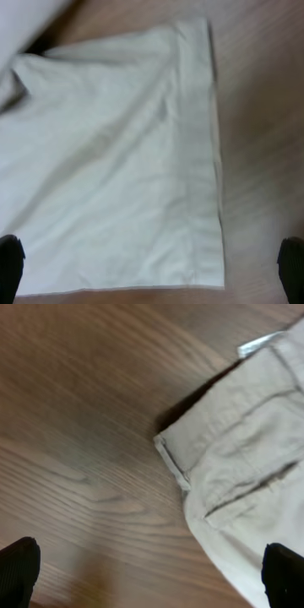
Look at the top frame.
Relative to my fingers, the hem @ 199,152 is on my right.
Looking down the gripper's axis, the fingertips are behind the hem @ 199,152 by 16 cm.
